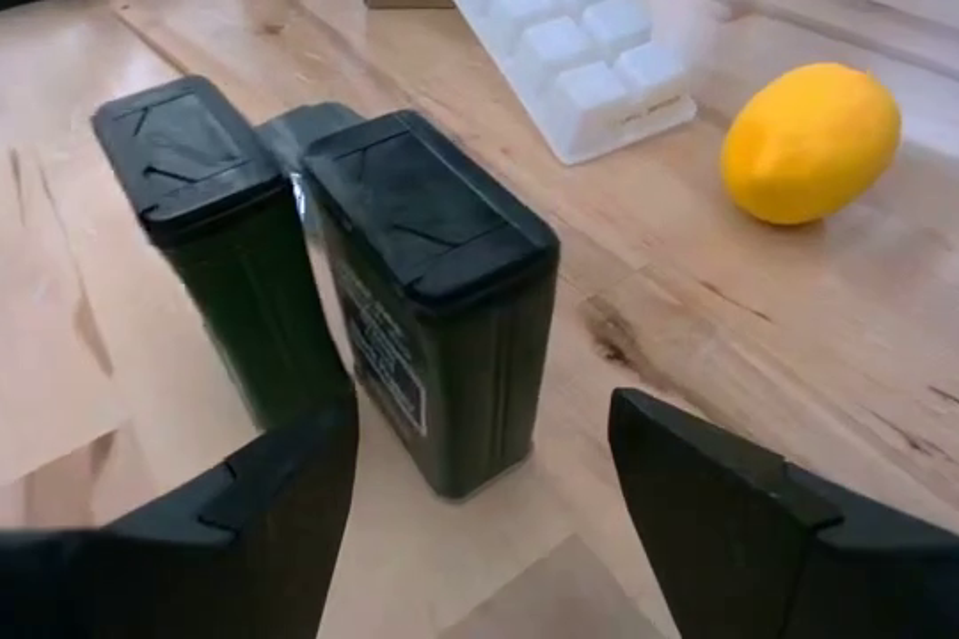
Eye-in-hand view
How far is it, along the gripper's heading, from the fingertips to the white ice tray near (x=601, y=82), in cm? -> Ignoring sideways offset, the white ice tray near (x=601, y=82) is ahead of the fingertips along the gripper's axis by 16.0 cm.
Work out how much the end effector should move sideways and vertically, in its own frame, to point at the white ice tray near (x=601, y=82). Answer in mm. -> Aligning the claw with the white ice tray near (x=601, y=82) in the gripper frame takes 56 mm right and 64 mm up.
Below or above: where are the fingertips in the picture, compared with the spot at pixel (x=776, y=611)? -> The fingertips appear above the spot at pixel (x=776, y=611) in the picture.
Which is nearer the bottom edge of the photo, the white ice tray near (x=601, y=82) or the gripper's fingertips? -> The gripper's fingertips are nearer the bottom of the photo than the white ice tray near (x=601, y=82).
